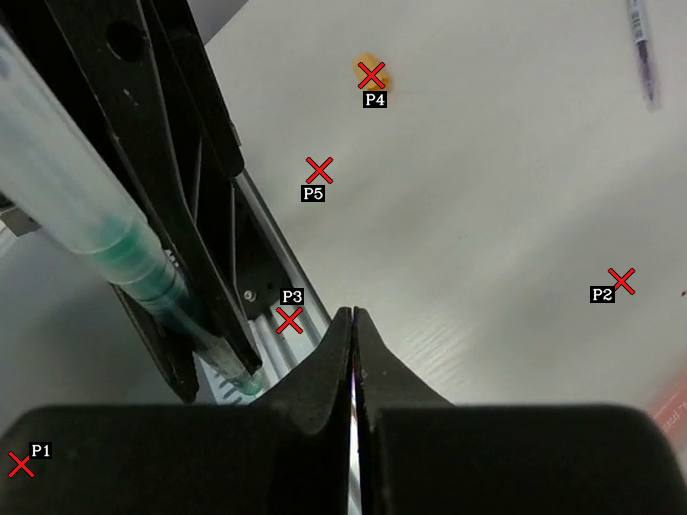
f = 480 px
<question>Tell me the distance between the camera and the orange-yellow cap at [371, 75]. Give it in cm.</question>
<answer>42.9 cm</answer>
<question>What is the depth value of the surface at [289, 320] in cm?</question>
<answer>41.6 cm</answer>
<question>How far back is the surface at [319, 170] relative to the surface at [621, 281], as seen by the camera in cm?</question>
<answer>14.8 cm</answer>
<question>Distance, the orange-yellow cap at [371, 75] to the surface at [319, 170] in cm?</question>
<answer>9.8 cm</answer>
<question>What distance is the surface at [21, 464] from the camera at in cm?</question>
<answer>3.3 cm</answer>
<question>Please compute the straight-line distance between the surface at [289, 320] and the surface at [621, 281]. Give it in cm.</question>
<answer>25.7 cm</answer>
